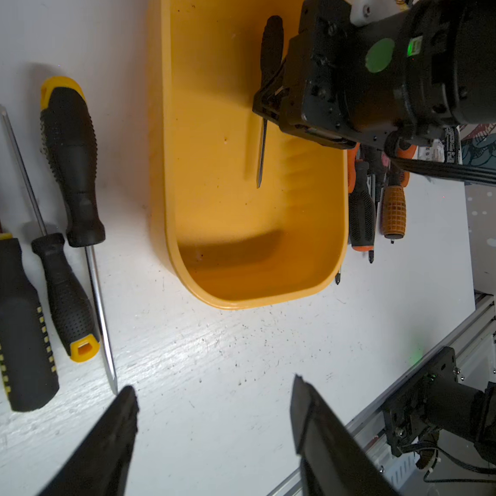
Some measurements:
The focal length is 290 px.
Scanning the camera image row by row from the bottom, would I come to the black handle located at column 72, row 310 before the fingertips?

no

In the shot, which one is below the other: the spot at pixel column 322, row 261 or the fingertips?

the fingertips

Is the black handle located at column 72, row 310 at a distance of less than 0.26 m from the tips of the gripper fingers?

yes

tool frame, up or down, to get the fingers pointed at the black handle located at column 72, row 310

down

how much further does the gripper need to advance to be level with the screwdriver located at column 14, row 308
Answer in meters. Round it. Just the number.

0.06

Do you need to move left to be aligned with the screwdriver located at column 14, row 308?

yes

